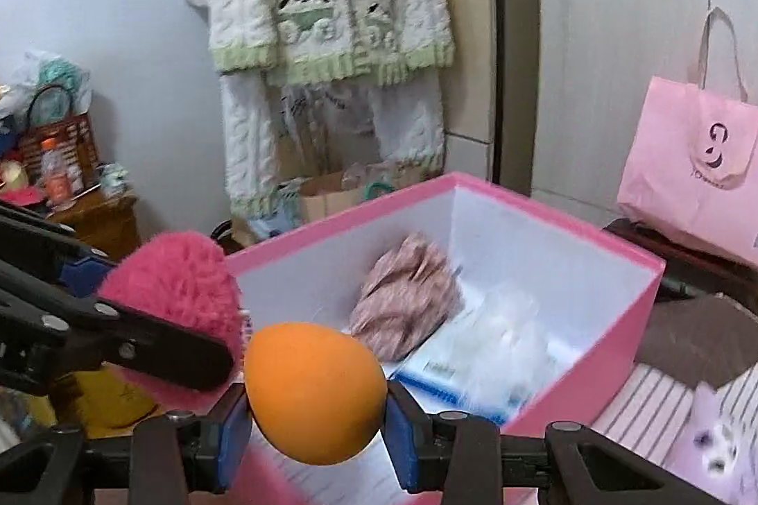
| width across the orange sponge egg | 3.5cm |
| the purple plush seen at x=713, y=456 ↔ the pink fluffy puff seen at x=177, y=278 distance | 31.8cm |
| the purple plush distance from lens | 23.4cm |
